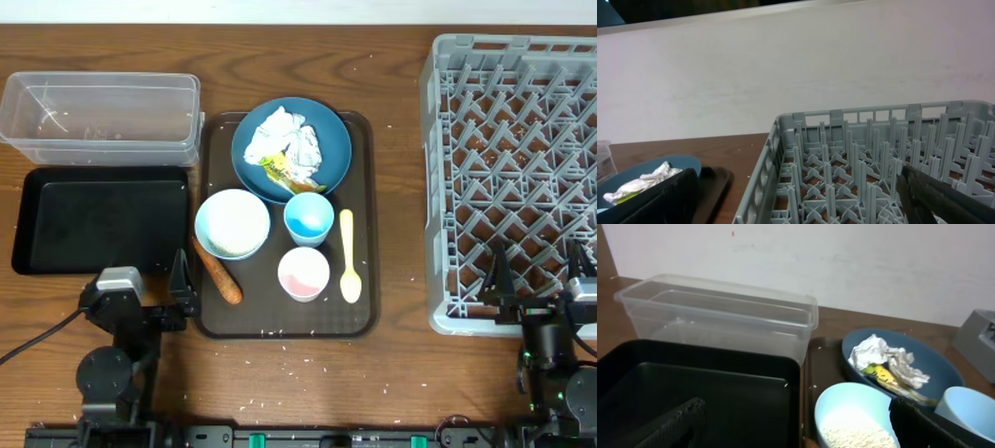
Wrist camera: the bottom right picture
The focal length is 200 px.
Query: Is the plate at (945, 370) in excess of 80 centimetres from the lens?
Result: No.
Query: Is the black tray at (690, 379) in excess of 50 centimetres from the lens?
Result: No.
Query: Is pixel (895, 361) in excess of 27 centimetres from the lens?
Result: Yes.
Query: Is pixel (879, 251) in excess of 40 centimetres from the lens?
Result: Yes.
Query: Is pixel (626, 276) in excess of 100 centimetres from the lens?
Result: No.
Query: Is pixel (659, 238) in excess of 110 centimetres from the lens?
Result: No.
